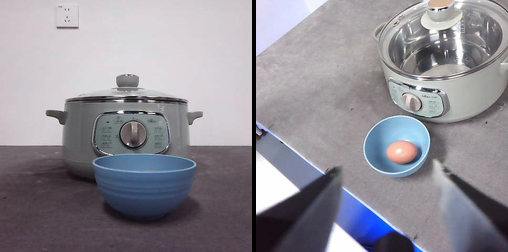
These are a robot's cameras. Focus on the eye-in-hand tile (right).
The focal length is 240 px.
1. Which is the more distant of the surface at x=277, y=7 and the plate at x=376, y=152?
The surface at x=277, y=7, by depth.
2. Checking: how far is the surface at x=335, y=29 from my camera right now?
79.2 cm or so.
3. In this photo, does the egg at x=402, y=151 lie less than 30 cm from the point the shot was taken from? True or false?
false
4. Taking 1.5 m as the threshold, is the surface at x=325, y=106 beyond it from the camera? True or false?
false
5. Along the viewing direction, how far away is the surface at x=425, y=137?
It's roughly 43.0 cm from the lens.
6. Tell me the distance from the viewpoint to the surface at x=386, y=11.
Looks like 77.8 cm.
